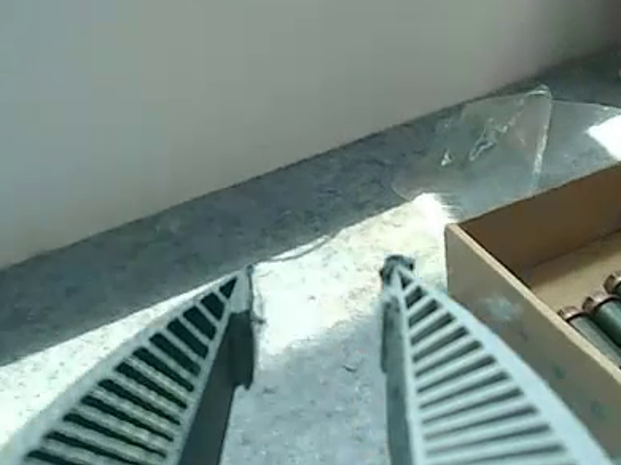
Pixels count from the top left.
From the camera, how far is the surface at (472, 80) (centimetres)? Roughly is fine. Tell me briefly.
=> The surface at (472, 80) sits about 61 centimetres away.
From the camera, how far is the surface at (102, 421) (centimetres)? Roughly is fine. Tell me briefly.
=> The surface at (102, 421) sits about 9 centimetres away.
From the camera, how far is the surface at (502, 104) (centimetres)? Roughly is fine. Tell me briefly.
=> The surface at (502, 104) sits about 55 centimetres away.
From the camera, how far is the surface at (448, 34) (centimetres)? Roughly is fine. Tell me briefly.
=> The surface at (448, 34) sits about 58 centimetres away.
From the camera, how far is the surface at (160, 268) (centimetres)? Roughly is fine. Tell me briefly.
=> The surface at (160, 268) sits about 47 centimetres away.
